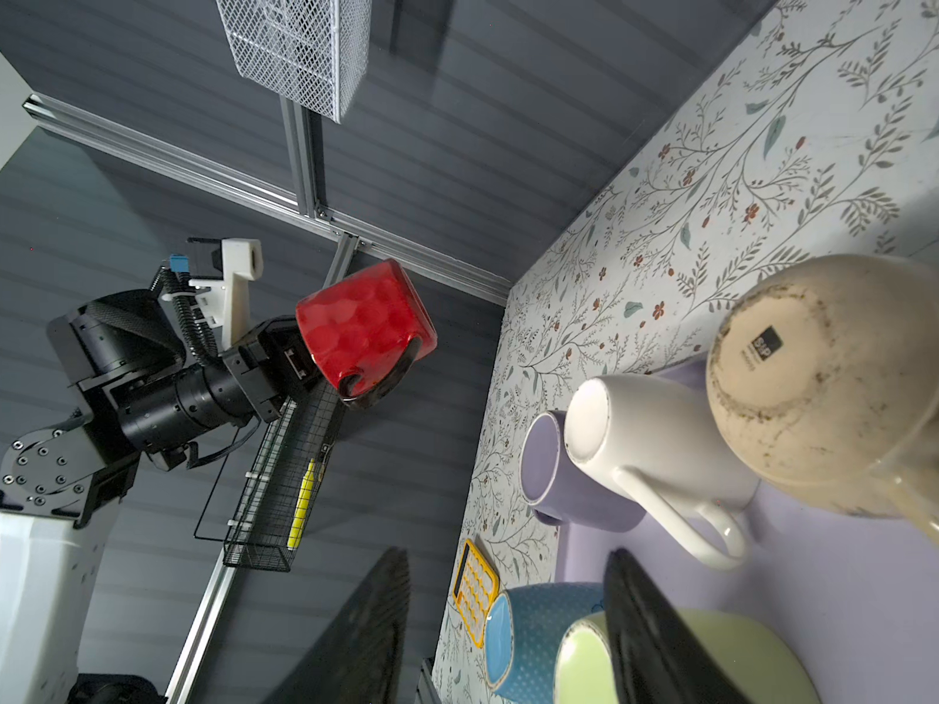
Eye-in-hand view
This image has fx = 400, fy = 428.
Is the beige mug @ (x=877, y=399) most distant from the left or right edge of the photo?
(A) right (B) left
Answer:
B
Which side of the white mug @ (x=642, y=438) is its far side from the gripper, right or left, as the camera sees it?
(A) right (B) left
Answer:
A
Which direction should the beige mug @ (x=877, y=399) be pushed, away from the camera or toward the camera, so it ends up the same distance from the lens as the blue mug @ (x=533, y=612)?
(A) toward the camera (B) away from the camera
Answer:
B
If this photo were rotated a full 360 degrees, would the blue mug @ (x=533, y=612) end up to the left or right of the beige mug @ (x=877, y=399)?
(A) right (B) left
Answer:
B
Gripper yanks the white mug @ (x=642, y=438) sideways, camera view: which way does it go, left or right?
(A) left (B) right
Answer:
A
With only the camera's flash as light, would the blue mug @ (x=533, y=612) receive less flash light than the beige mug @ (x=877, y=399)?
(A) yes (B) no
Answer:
A
